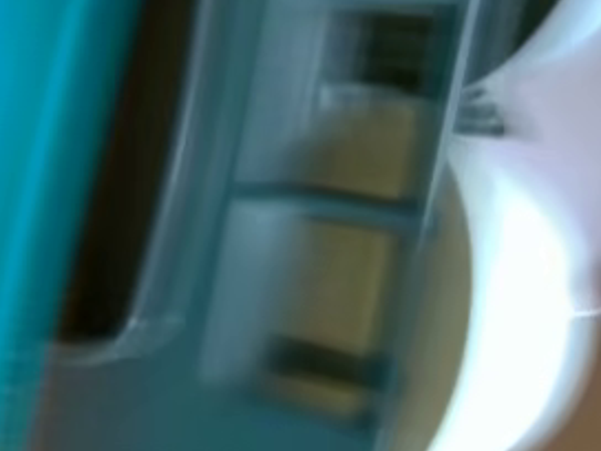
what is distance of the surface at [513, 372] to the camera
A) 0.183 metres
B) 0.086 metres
A
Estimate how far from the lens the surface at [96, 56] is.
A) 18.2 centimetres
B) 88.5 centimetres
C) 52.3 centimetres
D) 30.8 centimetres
A
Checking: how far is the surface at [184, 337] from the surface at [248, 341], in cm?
1.8 centimetres
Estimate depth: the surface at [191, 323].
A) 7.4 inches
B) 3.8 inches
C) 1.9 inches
A
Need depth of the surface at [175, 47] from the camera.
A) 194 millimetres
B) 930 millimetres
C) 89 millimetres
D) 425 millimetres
A
